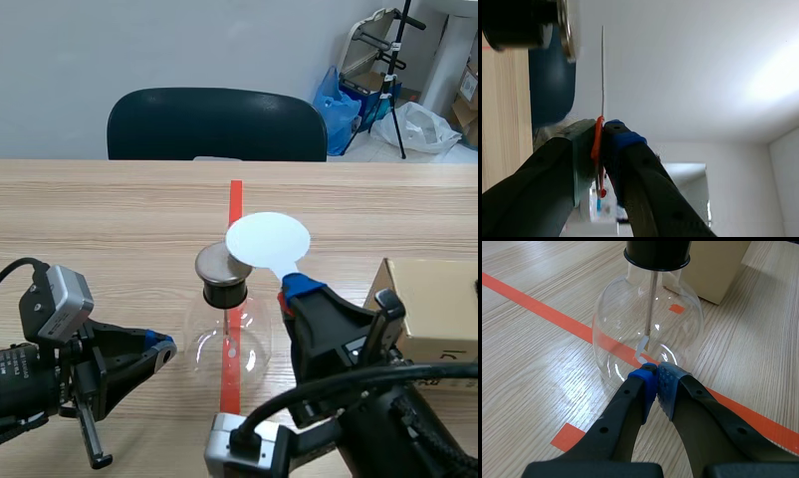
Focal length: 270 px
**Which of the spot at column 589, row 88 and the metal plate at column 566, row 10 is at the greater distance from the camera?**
spot at column 589, row 88

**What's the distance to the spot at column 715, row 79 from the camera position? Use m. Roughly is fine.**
1.6

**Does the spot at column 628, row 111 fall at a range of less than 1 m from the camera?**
No

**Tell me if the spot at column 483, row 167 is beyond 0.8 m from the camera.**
No

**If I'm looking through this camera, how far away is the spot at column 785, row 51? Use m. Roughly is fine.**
1.4

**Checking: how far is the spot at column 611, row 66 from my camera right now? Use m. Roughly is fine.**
1.5

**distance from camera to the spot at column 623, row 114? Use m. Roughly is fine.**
2.0

